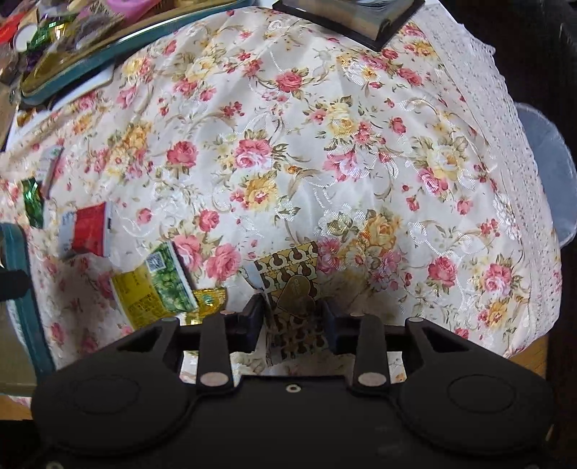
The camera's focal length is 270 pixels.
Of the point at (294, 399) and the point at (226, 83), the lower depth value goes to the point at (294, 399).
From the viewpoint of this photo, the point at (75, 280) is 7.4 inches away.
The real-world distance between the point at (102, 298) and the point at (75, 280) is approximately 1.7 inches.
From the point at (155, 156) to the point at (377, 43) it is 8.9 inches.
